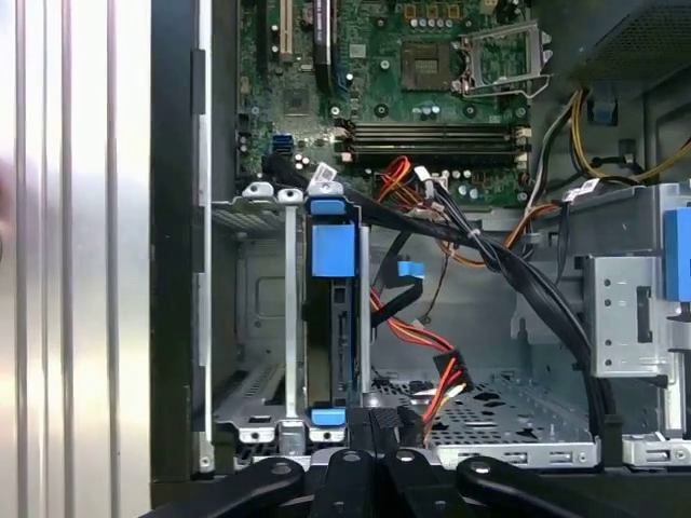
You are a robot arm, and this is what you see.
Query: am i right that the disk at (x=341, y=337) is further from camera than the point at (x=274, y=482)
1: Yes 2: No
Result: 1
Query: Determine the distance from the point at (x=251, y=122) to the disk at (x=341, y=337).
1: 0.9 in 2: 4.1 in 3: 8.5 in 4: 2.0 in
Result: 3
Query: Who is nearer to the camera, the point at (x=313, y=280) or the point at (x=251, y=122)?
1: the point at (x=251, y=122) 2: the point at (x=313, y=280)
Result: 2
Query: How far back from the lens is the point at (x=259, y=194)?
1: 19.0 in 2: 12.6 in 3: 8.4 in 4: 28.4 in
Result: 3
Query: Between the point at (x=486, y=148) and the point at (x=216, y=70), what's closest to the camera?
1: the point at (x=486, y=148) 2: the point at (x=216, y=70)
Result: 2
